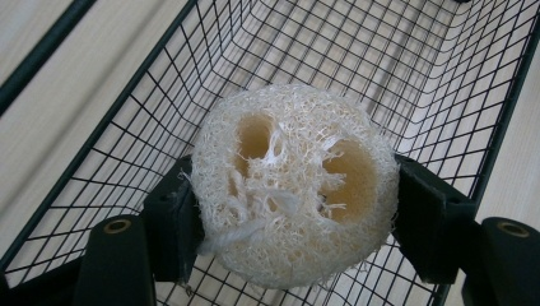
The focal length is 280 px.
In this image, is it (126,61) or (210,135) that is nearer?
(210,135)

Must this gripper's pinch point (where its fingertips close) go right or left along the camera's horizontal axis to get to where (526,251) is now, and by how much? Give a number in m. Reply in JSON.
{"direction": "right", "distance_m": 0.042}

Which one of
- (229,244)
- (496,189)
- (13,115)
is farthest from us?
(496,189)

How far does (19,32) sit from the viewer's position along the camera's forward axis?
18.6 cm

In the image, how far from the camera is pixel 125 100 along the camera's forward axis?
11.3 centimetres

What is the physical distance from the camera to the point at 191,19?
0.198 meters

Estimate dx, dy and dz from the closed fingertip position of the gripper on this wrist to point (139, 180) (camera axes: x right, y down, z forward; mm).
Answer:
(-93, 10, 63)

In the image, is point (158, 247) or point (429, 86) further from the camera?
point (429, 86)

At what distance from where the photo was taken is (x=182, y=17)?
12.2 cm

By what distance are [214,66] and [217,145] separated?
14.3cm

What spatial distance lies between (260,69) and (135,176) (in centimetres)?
11.2

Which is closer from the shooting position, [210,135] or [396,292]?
[210,135]

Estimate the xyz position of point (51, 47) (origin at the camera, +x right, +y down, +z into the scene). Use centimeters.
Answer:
(-5.4, -2.6, 6.7)

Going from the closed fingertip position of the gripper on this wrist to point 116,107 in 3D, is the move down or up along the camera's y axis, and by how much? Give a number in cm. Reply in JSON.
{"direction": "up", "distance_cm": 2.6}

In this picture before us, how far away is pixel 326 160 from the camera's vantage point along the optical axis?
0.075 metres

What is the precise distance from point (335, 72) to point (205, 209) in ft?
0.552

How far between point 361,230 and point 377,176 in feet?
0.046

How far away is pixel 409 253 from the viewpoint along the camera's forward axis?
0.077 meters

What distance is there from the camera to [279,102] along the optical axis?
0.074 metres

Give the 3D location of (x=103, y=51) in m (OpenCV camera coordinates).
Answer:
(-0.115, -0.070, 0.189)

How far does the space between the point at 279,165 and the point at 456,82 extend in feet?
0.705

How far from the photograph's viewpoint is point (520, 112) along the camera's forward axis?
21.8cm

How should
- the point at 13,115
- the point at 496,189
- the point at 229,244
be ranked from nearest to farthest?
the point at 229,244 → the point at 13,115 → the point at 496,189

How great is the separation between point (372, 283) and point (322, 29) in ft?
0.605

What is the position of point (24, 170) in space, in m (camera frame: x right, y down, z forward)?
(-0.153, 0.011, 0.171)

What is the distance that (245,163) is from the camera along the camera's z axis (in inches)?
2.71

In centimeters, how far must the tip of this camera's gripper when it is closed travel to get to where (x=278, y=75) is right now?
10.7
